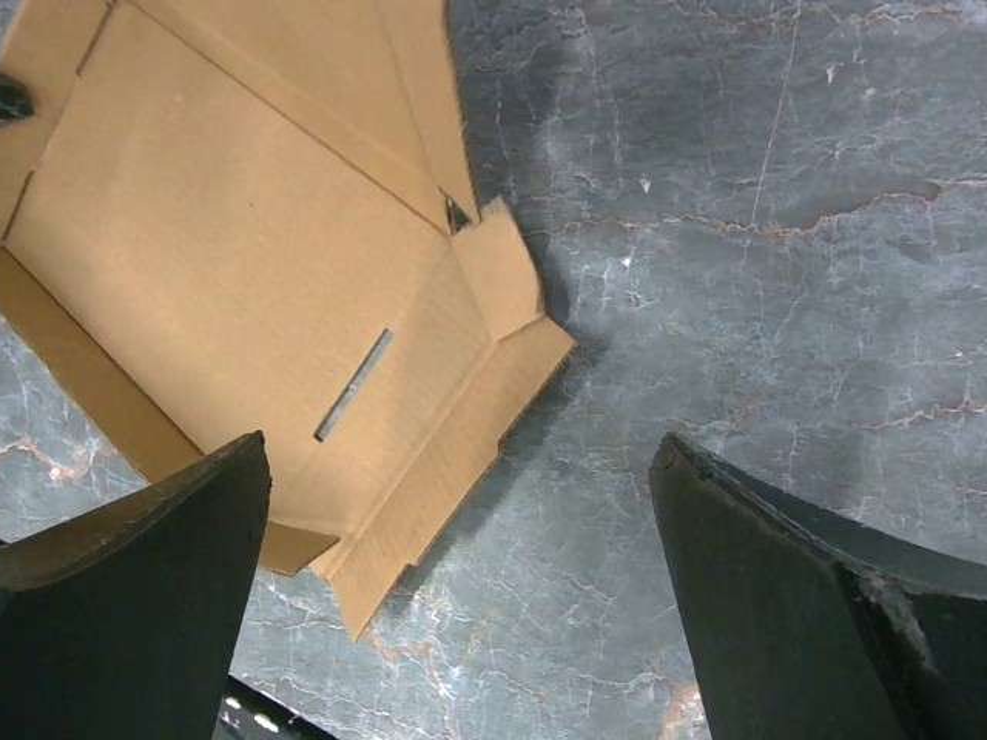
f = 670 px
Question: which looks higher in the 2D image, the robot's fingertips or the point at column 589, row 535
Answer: the robot's fingertips

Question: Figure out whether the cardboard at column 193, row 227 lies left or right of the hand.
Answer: left

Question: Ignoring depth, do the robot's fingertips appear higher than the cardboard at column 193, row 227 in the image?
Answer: no

